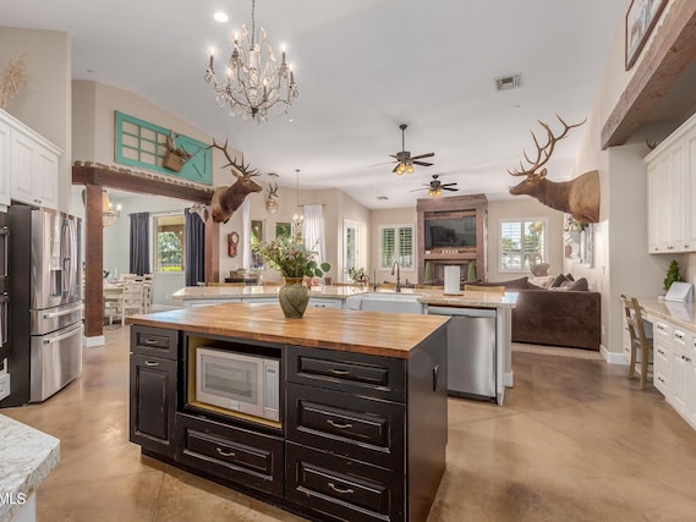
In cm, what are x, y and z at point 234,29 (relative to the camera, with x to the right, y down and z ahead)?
(-124, -251, 414)

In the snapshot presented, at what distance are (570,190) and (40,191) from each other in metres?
6.38

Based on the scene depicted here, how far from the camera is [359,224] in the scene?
38.1 feet

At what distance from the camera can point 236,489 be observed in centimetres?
201

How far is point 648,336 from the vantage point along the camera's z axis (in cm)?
429

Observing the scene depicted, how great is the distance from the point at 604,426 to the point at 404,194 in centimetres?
840

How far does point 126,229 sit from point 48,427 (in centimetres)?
771

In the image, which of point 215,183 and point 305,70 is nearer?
point 305,70

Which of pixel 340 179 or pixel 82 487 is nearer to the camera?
pixel 82 487

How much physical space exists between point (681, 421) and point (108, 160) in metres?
7.07

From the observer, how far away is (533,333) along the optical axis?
5690 mm

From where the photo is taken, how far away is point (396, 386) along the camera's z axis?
1597mm

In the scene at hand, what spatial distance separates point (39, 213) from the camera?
319cm

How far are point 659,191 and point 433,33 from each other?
281 cm

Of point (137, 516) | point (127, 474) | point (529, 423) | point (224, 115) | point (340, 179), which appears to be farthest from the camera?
point (340, 179)

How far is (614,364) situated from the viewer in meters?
4.66

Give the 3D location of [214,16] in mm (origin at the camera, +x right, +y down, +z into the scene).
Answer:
(-1369, -2502, 3895)

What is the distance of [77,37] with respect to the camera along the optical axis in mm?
4271

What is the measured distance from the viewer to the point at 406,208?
12.3 metres

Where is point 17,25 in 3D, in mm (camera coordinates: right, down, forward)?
(-3537, -2525, 3981)

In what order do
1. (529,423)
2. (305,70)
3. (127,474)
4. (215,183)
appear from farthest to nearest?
1. (215,183)
2. (305,70)
3. (529,423)
4. (127,474)

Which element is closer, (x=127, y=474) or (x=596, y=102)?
(x=127, y=474)

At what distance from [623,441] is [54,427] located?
4062 millimetres
